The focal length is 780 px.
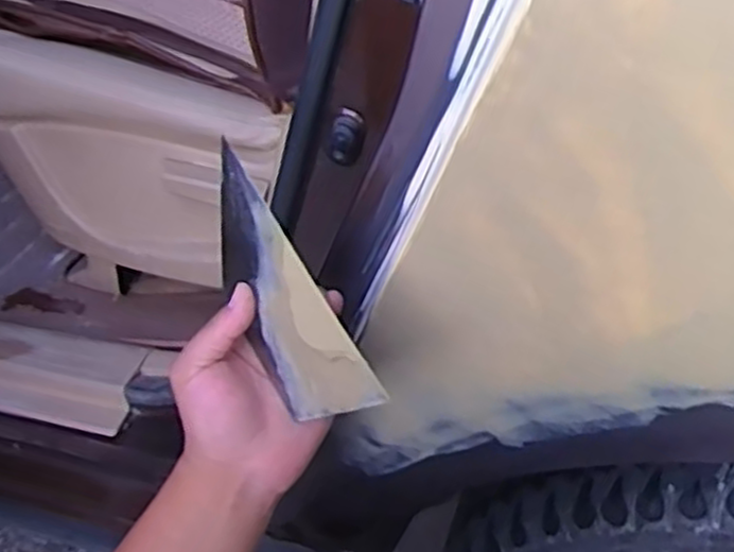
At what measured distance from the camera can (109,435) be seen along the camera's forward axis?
87.8 centimetres

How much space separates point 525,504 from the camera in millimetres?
623

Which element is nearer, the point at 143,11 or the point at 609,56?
the point at 609,56

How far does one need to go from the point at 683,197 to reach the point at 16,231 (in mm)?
1100

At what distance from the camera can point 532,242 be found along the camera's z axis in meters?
0.411

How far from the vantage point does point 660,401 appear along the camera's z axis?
42.5 cm

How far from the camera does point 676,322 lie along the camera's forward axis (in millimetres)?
399

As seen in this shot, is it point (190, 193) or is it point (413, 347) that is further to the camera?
point (190, 193)

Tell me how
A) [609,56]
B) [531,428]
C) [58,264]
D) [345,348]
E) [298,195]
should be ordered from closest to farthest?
1. [609,56]
2. [345,348]
3. [531,428]
4. [298,195]
5. [58,264]

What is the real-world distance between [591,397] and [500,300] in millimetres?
75

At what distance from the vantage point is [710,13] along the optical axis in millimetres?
323

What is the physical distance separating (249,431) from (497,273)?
0.569 ft

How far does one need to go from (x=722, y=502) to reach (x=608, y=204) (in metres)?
0.262

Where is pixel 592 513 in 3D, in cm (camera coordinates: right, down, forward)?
(16.5, 17.3, 57.3)

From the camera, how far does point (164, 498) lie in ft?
1.518

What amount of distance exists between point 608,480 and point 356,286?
0.242 m

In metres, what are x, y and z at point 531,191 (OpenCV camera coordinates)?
(0.083, -0.042, 0.392)

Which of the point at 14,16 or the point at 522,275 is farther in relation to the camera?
the point at 14,16

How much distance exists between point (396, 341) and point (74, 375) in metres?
0.548

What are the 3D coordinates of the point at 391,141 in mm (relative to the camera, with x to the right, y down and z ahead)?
(14, -77, 447)

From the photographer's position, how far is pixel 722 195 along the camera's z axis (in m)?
0.362

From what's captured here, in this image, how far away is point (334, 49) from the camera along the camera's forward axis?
52.9 cm

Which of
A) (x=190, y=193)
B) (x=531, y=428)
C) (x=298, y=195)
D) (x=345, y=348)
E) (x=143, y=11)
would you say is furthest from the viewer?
(x=143, y=11)
